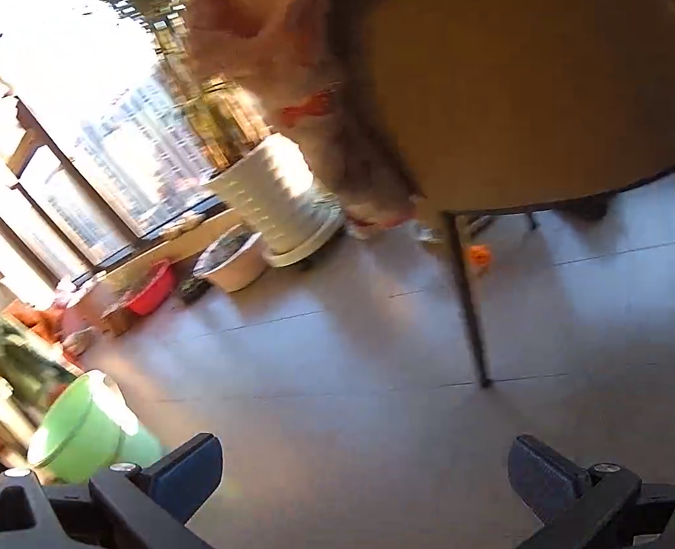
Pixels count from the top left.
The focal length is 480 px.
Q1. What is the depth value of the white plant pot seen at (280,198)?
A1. 5.1 feet.

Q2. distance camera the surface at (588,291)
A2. 2.8 feet.

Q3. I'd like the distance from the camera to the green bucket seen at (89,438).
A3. 3.6 feet.

